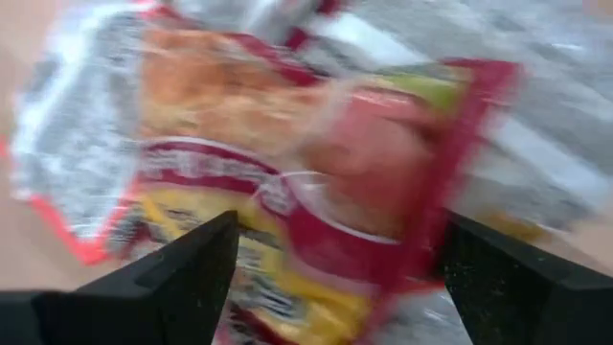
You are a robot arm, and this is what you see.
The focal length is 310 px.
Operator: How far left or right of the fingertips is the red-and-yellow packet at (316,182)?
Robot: 0.3 inches left
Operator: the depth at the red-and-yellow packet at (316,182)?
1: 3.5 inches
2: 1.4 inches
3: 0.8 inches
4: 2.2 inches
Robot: 1
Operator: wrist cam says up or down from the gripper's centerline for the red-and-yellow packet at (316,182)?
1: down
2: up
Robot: 2
